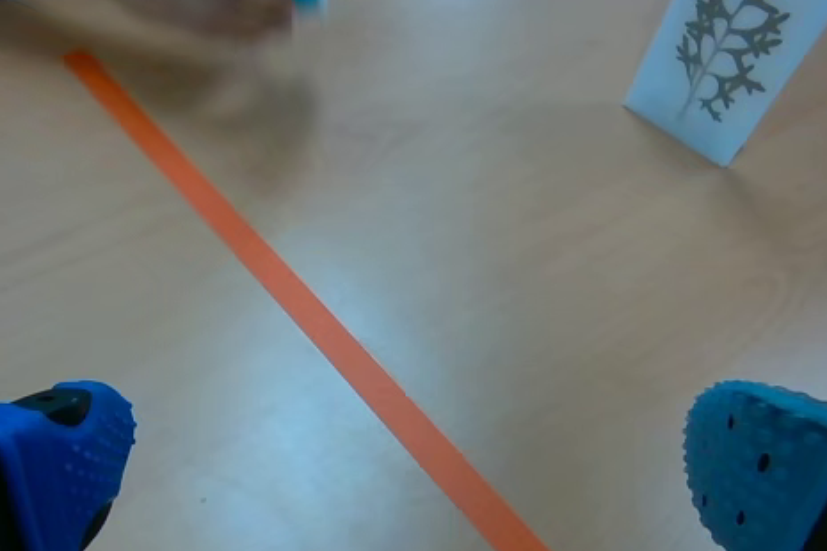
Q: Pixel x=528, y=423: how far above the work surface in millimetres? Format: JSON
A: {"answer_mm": 0}
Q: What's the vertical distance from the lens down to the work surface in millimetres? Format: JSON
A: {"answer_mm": 292}
